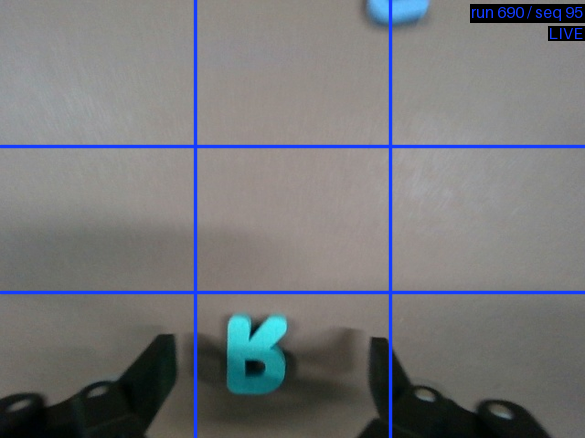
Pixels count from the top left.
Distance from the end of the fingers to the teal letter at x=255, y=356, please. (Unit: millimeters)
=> My estimate: 13 mm.
